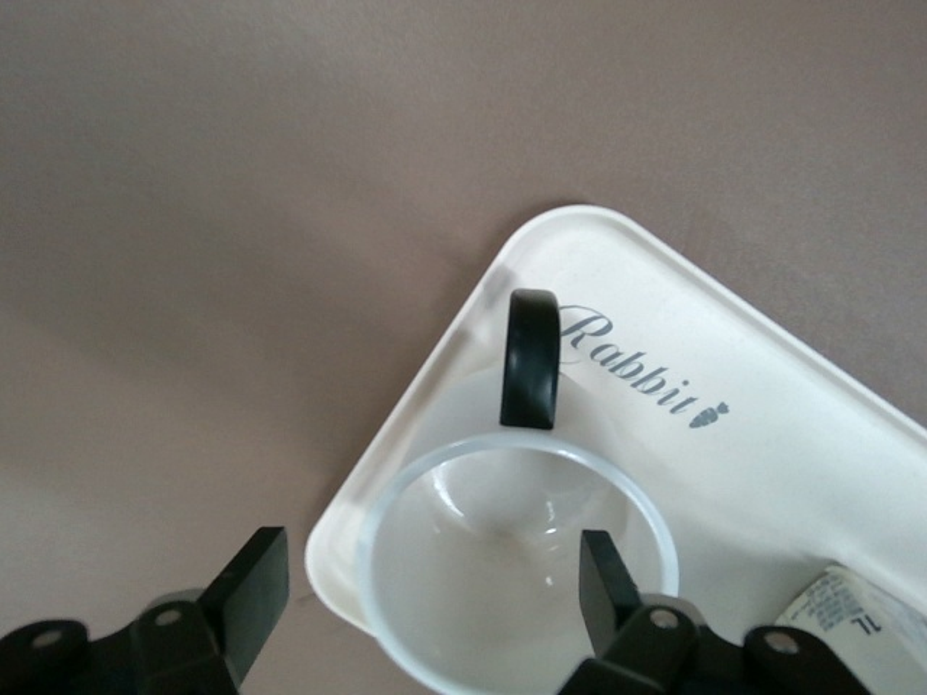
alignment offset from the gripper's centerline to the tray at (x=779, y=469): Right by 14.2 cm / up by 0.7 cm
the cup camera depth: 24.2 cm
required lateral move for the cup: Right
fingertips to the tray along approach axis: 7.2 cm
